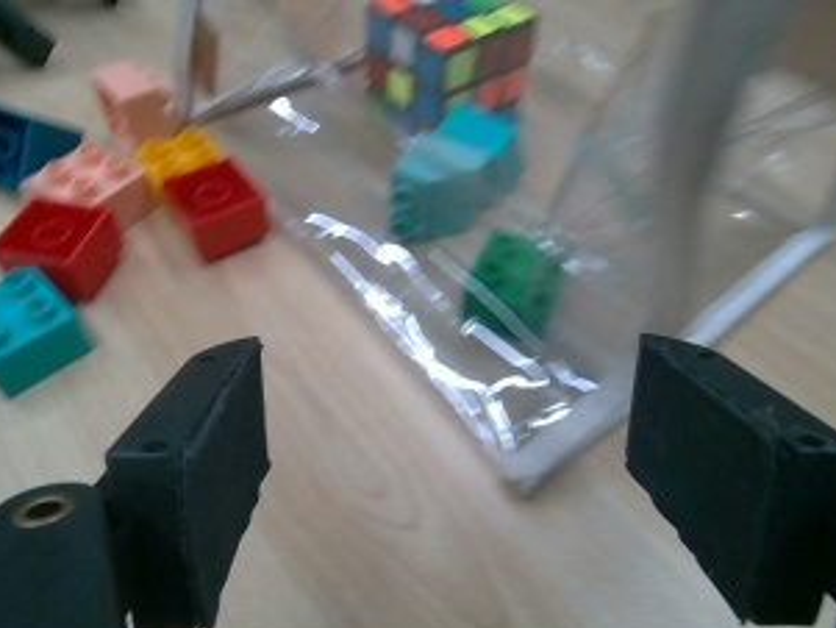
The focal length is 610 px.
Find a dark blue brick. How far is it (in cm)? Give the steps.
Pixel: (18, 140)
Endpoints: (4, 190), (30, 114)
Span in pixels = √((30 − 4)² + (190 − 114)²) = 80 px
True span ≈ 3.4 cm
Depth = focal length × true span / span in pixels = 610 × 3.4 / 80 = 25.9 cm
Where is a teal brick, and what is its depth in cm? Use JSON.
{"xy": [18, 332], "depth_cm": 19.5}
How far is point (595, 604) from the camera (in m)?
0.166
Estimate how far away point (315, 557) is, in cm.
17.2
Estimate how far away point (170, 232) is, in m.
0.254
